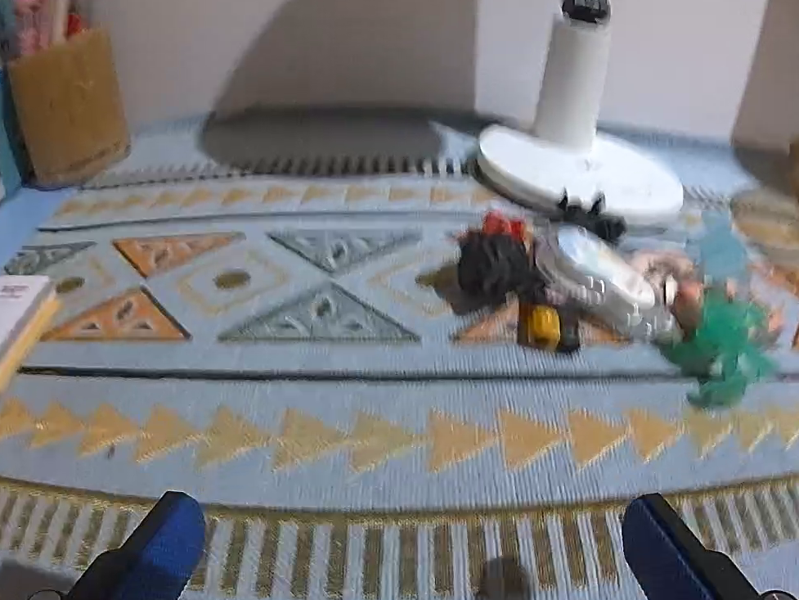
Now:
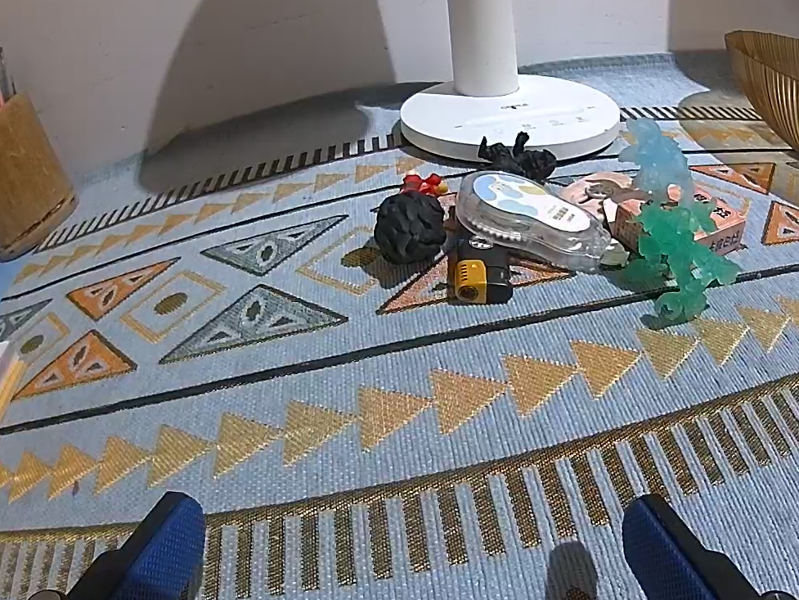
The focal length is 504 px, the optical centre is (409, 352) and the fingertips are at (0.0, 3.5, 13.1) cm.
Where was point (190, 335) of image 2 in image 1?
[254, 318]
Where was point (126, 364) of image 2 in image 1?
[179, 332]
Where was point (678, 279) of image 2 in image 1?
[723, 367]
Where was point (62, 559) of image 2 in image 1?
[88, 524]
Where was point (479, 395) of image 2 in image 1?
[542, 439]
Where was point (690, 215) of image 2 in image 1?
[747, 313]
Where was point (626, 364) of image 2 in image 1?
[670, 435]
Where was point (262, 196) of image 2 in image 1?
[334, 193]
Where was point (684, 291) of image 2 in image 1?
[729, 381]
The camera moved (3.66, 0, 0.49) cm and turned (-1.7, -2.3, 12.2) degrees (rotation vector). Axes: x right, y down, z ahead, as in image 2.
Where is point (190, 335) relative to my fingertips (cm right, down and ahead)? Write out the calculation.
In image 1: (254, 318)
Lens distortion: too large to triangulate
Depth ~ 21.4 cm
Right of the camera ~ -9.9 cm
Down from the camera ~ -0.8 cm
From the fingertips = (right, down, depth) - fingertips = (-9.9, -0.8, 21.4) - (0.0, 3.5, 13.1) = (-9.9, -4.3, 8.3) cm
Between the fingers? no
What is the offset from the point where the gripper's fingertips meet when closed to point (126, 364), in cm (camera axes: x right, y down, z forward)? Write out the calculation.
In image 1: (179, 332)
Lens distortion: too large to triangulate
Depth ~ 20.6 cm
Right of the camera ~ -13.0 cm
Down from the camera ~ 0.6 cm
From the fingertips = (right, down, depth) - fingertips = (-13.0, 0.6, 20.6) - (0.0, 3.5, 13.1) = (-13.0, -2.9, 7.5) cm
Between the fingers? no
